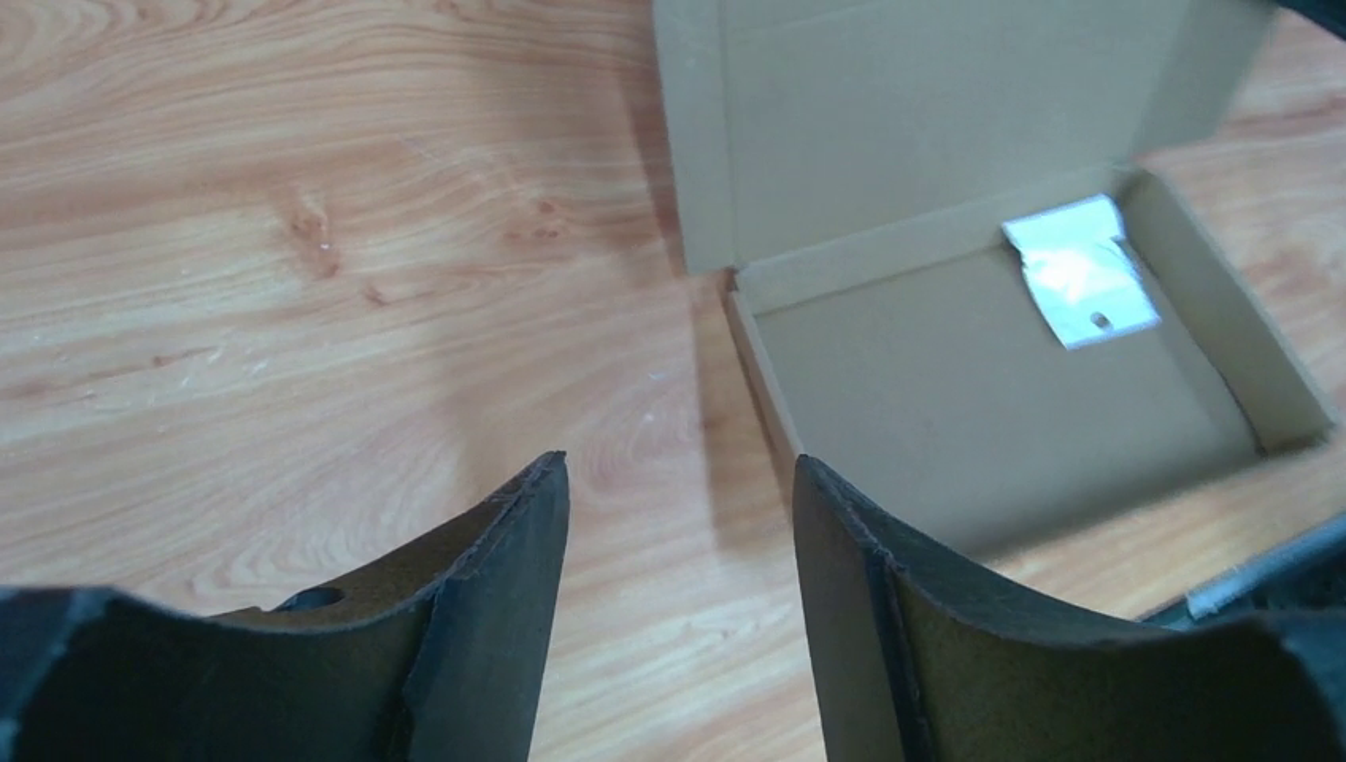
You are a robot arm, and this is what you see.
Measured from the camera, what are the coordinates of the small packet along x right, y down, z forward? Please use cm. [18.1, -5.0, 31.1]
